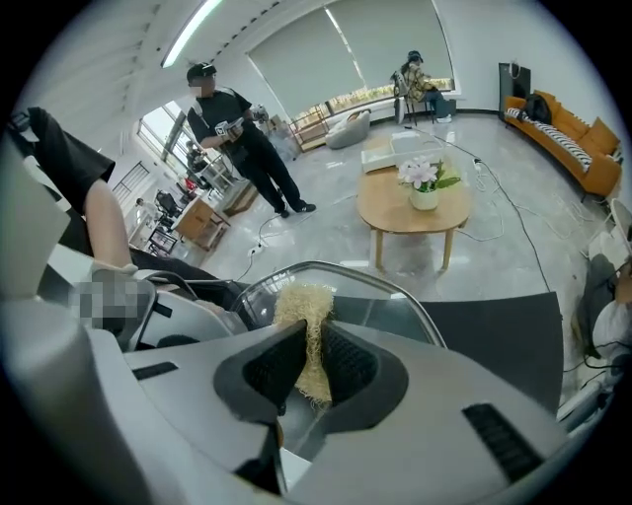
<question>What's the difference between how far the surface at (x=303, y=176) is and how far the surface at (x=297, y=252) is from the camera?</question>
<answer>About 92 cm.</answer>
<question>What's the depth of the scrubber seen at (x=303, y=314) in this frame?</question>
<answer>About 11 cm.</answer>
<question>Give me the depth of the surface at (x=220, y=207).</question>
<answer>About 272 cm.</answer>
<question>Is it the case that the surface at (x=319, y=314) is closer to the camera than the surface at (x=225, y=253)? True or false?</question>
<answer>True.</answer>
